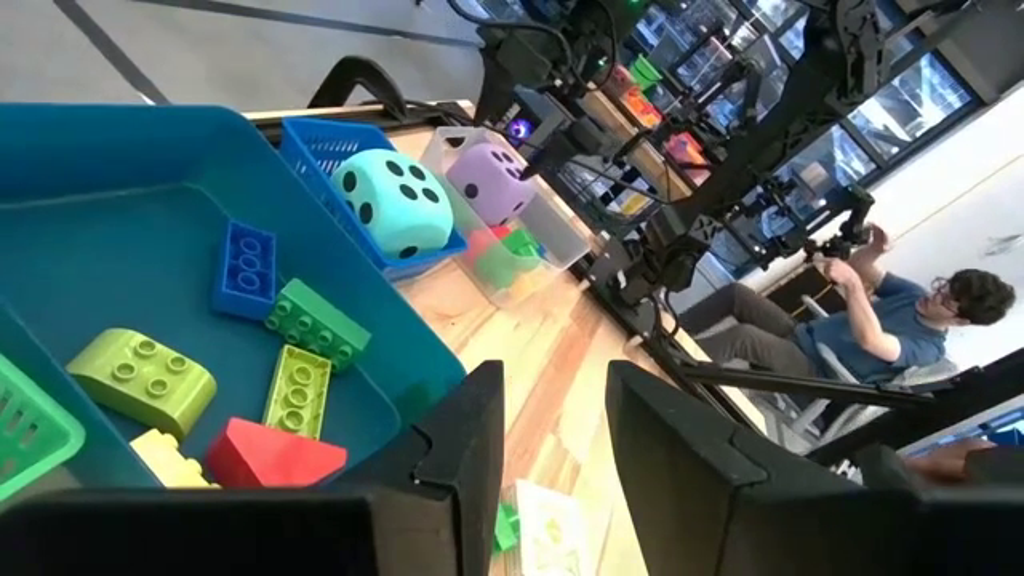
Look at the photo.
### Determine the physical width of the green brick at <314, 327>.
3.4 centimetres

